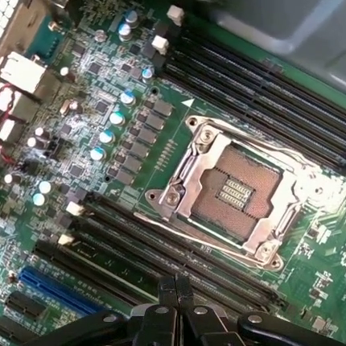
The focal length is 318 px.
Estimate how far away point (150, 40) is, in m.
0.20
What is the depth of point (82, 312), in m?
0.21
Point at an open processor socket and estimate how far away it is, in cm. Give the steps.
Location: (236, 193)
Endpoints: (180, 163), (294, 220)
Span in pixels = sqrt((294 - 180)^2 + (220 - 163)^2) = 127 px
Physical span: about 8.2 cm
Depth = focal length * physical span / span in pixels = 318 * 8.2 / 127 = 20.5 cm
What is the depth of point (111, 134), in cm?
20.4
